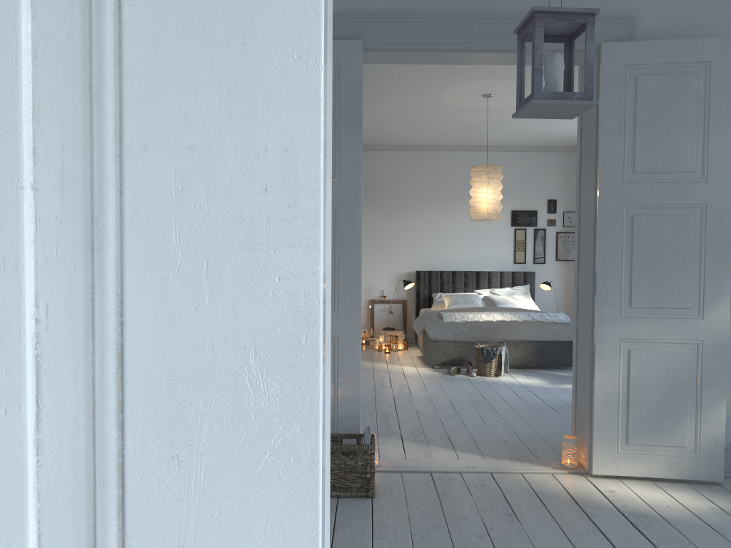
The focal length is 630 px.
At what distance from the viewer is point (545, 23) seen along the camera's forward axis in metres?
2.12

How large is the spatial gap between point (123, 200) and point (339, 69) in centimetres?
317

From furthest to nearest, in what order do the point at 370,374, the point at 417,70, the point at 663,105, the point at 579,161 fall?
the point at 370,374
the point at 417,70
the point at 579,161
the point at 663,105

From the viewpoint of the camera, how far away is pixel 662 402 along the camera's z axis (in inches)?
133

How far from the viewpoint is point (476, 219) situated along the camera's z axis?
20.3 ft

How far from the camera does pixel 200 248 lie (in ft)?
1.27

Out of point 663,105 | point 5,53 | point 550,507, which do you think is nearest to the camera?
point 5,53

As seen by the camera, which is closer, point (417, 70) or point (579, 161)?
point (579, 161)

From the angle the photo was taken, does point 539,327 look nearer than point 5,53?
No

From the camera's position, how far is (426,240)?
29.7 ft

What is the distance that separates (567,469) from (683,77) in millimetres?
2204

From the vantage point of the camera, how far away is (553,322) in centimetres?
692

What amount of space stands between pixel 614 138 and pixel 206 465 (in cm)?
342

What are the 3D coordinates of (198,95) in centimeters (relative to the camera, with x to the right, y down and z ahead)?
(-10, -12, 38)

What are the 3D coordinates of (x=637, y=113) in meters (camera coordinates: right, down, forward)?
(1.44, -0.91, 3.35)

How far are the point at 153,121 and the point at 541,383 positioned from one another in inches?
242

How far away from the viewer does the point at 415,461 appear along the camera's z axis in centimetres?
369

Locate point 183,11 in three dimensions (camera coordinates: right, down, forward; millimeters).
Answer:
(-109, -166, 381)

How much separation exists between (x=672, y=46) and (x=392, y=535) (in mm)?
2823

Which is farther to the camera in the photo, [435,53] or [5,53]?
[435,53]

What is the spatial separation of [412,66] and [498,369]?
311 cm

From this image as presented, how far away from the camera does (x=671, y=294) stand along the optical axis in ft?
11.0

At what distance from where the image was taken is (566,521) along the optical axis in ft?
9.44
